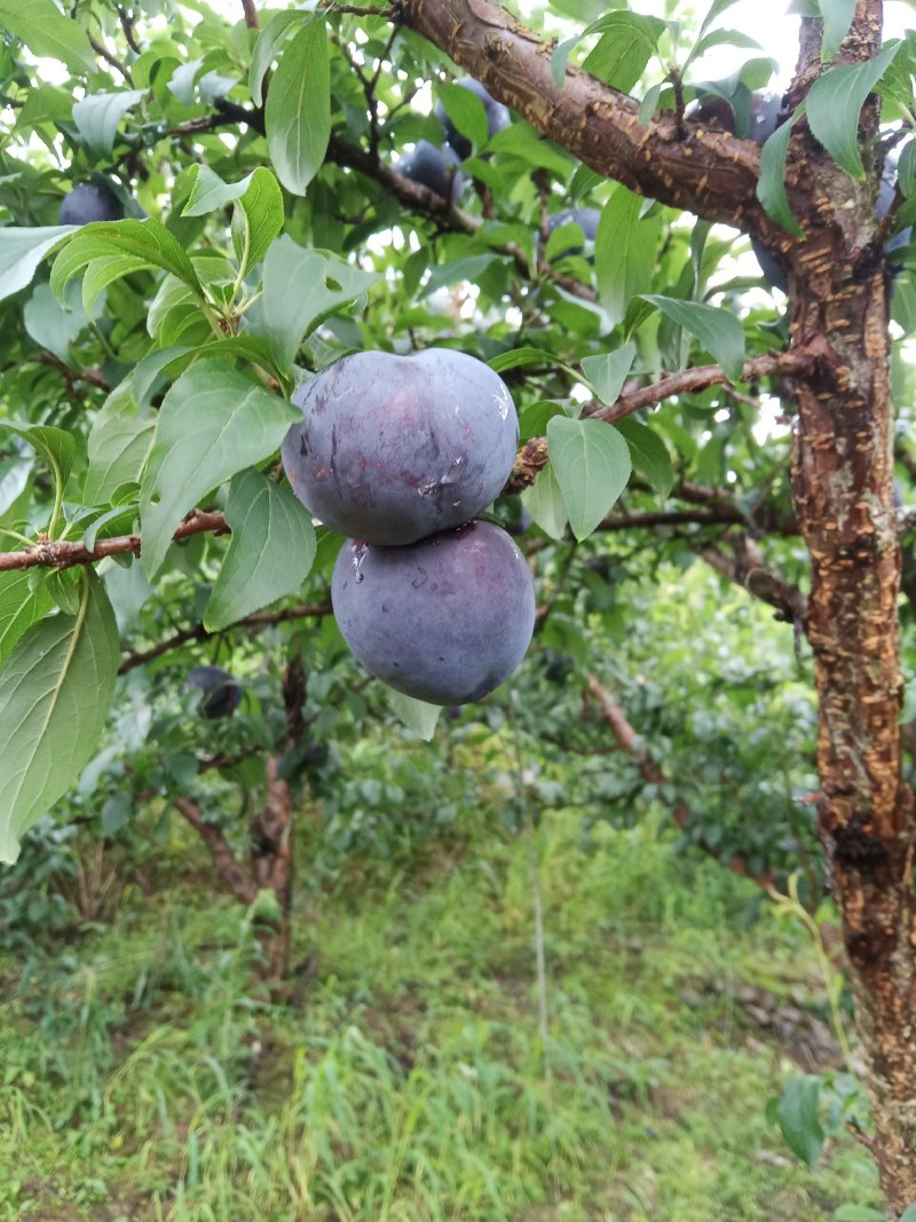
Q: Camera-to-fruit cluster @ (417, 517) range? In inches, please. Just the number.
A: 11.4
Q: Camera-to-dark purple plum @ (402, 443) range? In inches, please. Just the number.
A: 11.0
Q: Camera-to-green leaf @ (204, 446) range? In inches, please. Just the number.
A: 9.9
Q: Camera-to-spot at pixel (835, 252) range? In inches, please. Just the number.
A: 14.7
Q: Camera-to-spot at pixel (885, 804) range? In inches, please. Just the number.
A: 16.9
